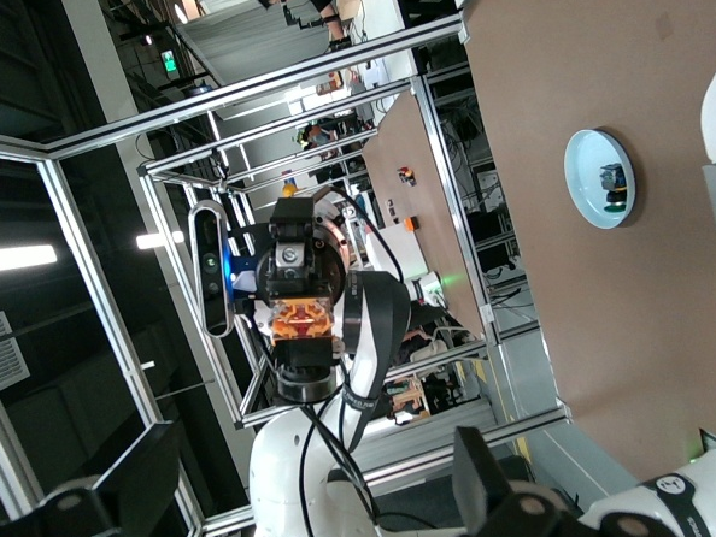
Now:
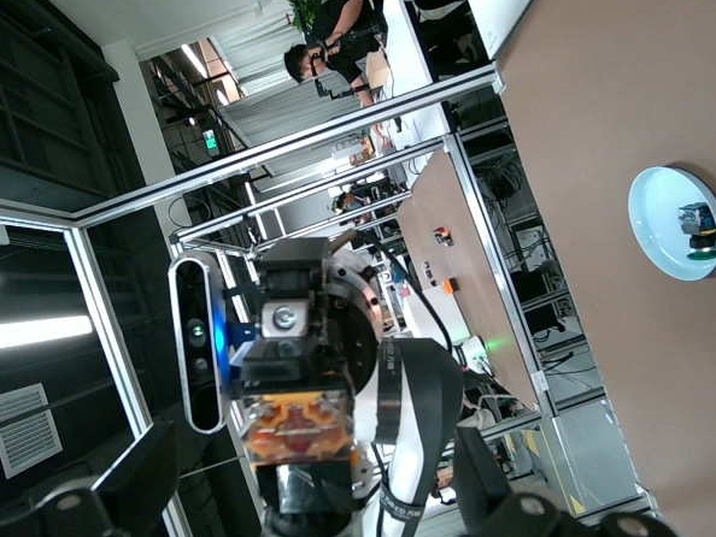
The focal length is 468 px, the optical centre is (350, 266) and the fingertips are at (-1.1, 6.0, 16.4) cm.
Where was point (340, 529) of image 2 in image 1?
[324, 377]
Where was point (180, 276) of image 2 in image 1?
[197, 221]
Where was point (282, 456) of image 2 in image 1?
[292, 335]
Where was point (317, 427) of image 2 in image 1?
[312, 318]
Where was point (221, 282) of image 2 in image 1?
[225, 225]
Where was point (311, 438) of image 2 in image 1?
[309, 325]
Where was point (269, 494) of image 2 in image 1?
[284, 356]
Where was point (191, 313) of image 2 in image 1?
[204, 249]
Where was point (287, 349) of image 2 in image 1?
[290, 274]
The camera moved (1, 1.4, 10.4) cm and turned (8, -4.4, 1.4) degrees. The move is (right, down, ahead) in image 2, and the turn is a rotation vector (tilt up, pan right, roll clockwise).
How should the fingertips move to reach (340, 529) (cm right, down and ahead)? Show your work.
In image 1: (324, 377)
Lens distortion: small
Corrected for the turn = (324, 377) rotated by (-8, 4.4, -1.4) degrees = (363, 449)
Shift in y = 449 - 529 = -80 px
Pixels from centre = 449 - 266 = 183 px
Depth = (focal length * move down - pixels from centre * move ahead) / shift = (468 * 1.4 - 183 * 10.4) / (-80) = (655.2 - 1903.2) / (-80) = -1248 / (-80) = 15.6 cm
Right of the camera = (x - centre x) * depth / focal length = (340 - 350) * 15.6 / 468 = -0.3 cm
Down from the camera = (y - centre y) * depth / focal length = (529 - 266) * 15.6 / 468 = 8.8 cm
From the fingertips = (right, down, depth) - fingertips = (-0.3, 8.8, 15.6) - (-1.1, 6.0, 16.4) = (0.8, 2.8, -0.8) cm
Between the fingers? no
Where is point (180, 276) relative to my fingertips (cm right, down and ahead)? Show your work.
In image 1: (197, 221)
Lens distortion: small
Corrected for the turn = (197, 221) rotated by (-8, 4.4, -1.4) degrees = (236, 290)
Shift in x = 236 - 180 = 56 px
Pixels from centre = 236 - 350 = -114 px
Depth = (focal length * move right - pixels from centre * move ahead) / shift = (468 * 1 - (-114) * 10.4) / 56 = (468 - (-1185.6)) / 56 = 1653.6 / 56 = 29.5 cm
Right of the camera = (x - centre x) * depth / focal length = (180 - 350) * 29.5 / 468 = -10.7 cm
Down from the camera = (y - centre y) * depth / focal length = (276 - 266) * 29.5 / 468 = 0.6 cm
From the fingertips = (right, down, depth) - fingertips = (-10.7, 0.6, 29.5) - (-1.1, 6.0, 16.4) = (-9.6, -5.4, 13.1) cm
Between the fingers? no
